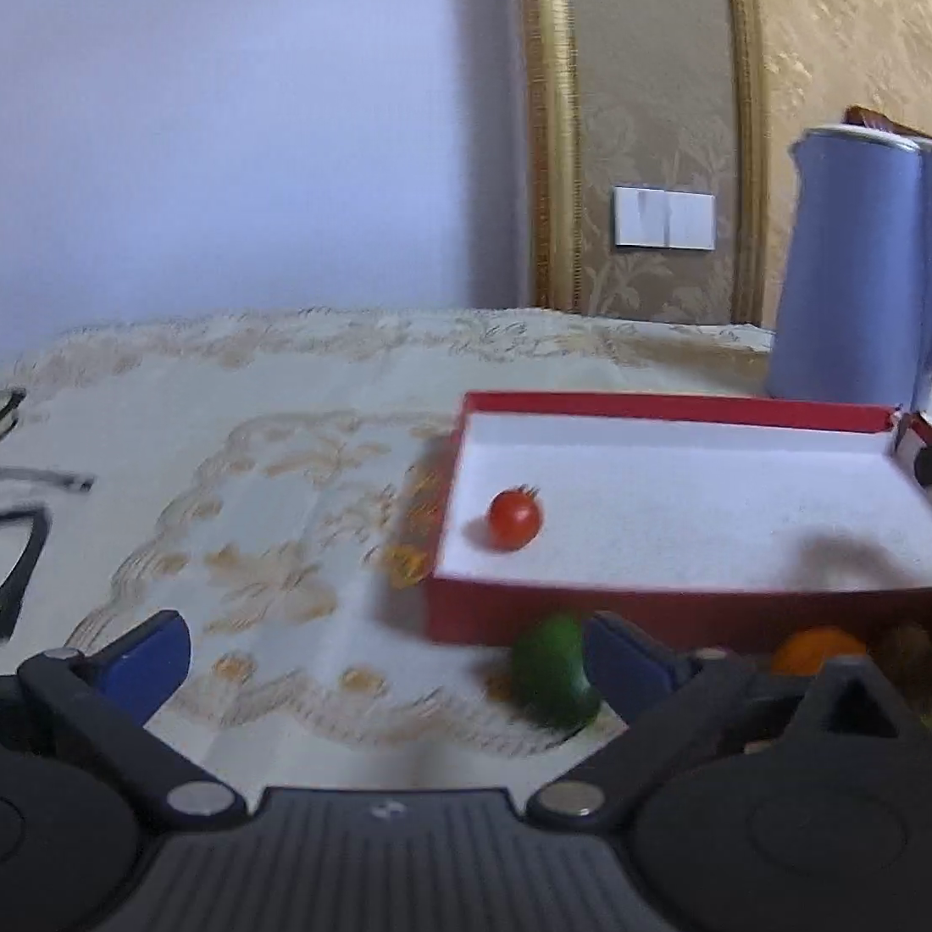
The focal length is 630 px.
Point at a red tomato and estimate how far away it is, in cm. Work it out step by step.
Pixel: (515, 514)
Edges: (509, 489), (520, 547)
Size in pixels = sqrt((520 - 509)^2 + (547 - 489)^2) = 59 px
Actual size: about 2.7 cm
Distance = focal length * actual size / size in pixels = 630 * 2.7 / 59 = 28.8 cm
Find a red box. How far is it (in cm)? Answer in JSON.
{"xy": [723, 522], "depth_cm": 29.4}
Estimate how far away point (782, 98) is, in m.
0.788
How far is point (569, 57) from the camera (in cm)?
73.5
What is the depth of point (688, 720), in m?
0.073
